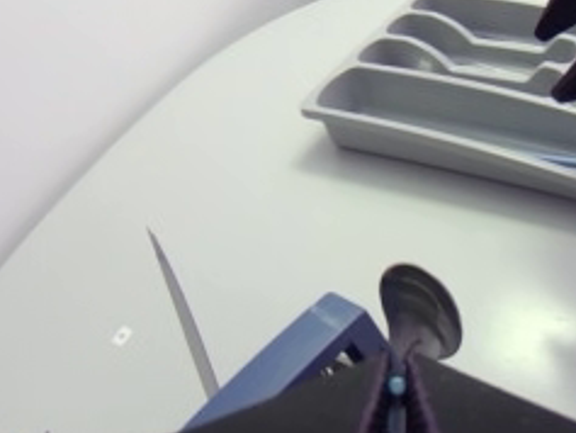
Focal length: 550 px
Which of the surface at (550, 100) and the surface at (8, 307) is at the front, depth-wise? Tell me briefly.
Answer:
The surface at (550, 100), it seems.
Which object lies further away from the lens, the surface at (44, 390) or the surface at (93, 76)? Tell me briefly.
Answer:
I think the surface at (93, 76).
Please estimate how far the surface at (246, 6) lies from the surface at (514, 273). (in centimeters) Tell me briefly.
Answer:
It's about 69.3 cm.
